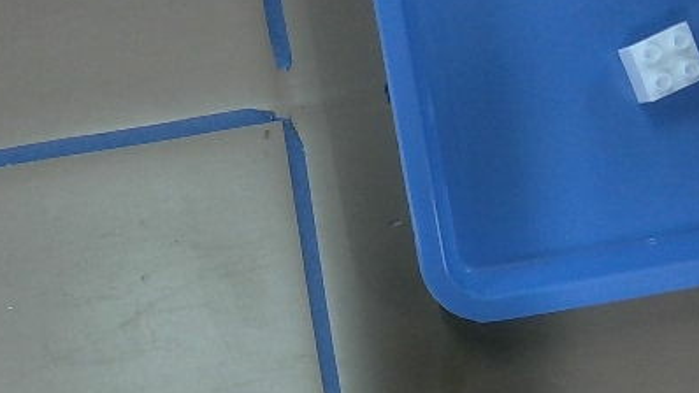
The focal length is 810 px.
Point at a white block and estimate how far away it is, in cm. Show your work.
Location: (664, 65)
Endpoints: (652, 36), (675, 91)
Size in pixels = √((675 - 652)² + (91 - 36)²) = 60 px
Real size ≈ 3.2 cm
Distance = focal length · real size / size in pixels = 810 · 3.2 / 60 = 43.2 cm
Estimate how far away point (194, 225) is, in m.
0.481
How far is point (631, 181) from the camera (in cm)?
46.0
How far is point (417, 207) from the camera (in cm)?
44.0
